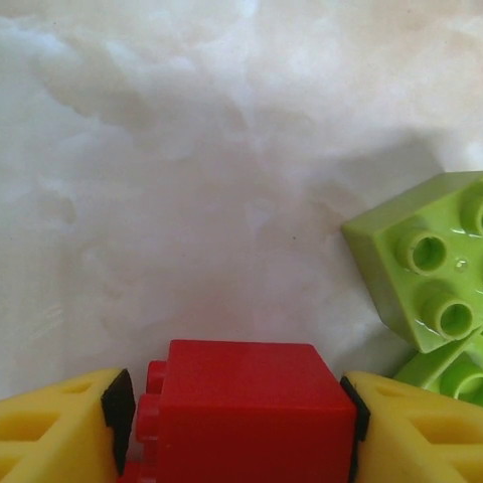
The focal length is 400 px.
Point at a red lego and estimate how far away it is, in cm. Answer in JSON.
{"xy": [231, 412], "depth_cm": 7.0}
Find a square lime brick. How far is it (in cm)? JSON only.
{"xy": [442, 256], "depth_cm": 8.2}
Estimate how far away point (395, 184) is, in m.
0.103
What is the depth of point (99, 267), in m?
0.100
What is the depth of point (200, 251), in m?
0.101
